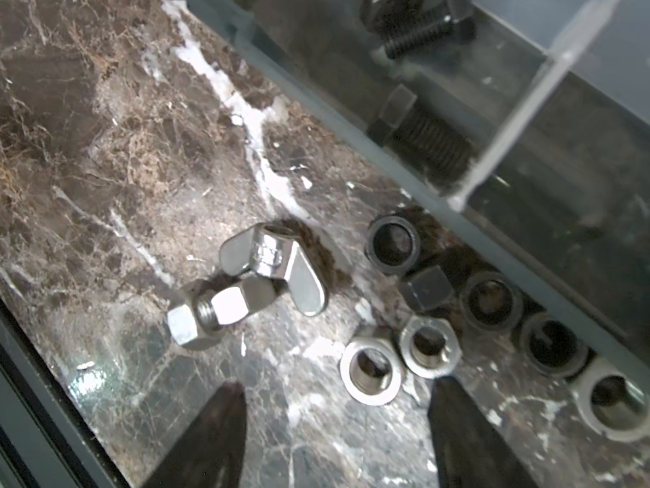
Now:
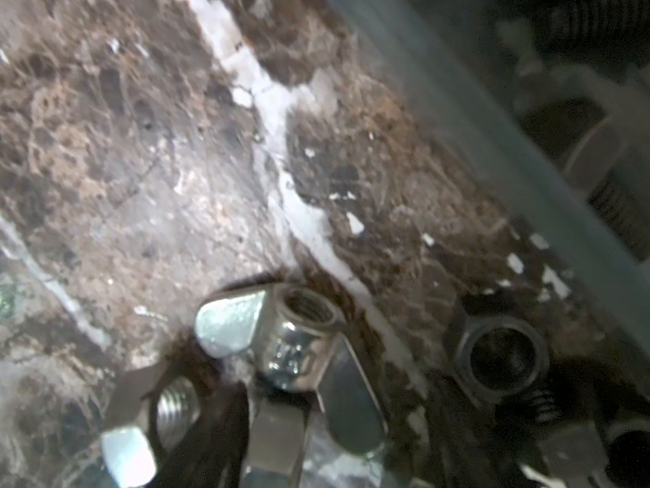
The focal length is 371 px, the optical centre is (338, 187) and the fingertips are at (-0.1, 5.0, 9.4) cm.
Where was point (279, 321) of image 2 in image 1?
[261, 239]
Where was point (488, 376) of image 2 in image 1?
[388, 258]
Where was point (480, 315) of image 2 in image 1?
[377, 220]
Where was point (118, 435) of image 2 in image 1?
[175, 312]
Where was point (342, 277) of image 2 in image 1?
[303, 217]
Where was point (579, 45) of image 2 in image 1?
[404, 54]
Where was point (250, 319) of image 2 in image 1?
[248, 245]
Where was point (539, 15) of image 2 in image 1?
[387, 42]
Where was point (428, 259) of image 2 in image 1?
[352, 197]
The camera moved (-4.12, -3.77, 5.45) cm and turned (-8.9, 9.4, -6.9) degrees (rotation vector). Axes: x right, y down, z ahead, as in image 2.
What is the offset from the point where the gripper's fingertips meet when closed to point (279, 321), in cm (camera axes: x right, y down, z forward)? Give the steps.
In image 1: (261, 239)
Lens distortion: small
With the camera's turn undone = (261, 239) rotated by (8.9, -9.4, 6.9) degrees = (193, 168)
Shift in y = 168 - 321 = -153 px
Pixels from centre = 168 - 187 = -19 px
Depth = (focal length * move down - pixels from centre * move ahead) / shift = (371 * (-3.77) - (-19) * 5.45) / (-153) = (-1398.67 - (-103.55)) / (-153) = -1295.12 / (-153) = 8.5 cm
Right of the camera ≈ -1.4 cm
Down from the camera ≈ 2.9 cm
Offset = (right, down, depth) - fingertips = (-1.4, 2.9, 8.5) - (-0.1, 5.0, 9.4) = (-1.3, -2.1, -0.9) cm
Would the fingertips close on that exact spot? no
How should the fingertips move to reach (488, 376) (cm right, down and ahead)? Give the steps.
In image 1: (388, 258)
Lens distortion: small
With the camera's turn undone = (388, 258) rotated by (8.9, -9.4, 6.9) degrees = (321, 201)
Shift in y = 201 - 376 = -175 px
Pixels from centre = 201 - 187 = 14 px
Depth = (focal length * move down - pixels from centre * move ahead) / shift = (371 * (-3.77) - 14 * 5.45) / (-175) = (-1398.67 - 76.3) / (-175) = -1474.97 / (-175) = 8.4 cm
Right of the camera ≈ 3.4 cm
Down from the camera ≈ 4.0 cm
Offset = (right, down, depth) - fingertips = (3.4, 4.0, 8.4) - (-0.1, 5.0, 9.4) = (3.5, -1.0, -1.0) cm
Would the fingertips close on that exact spot? maybe
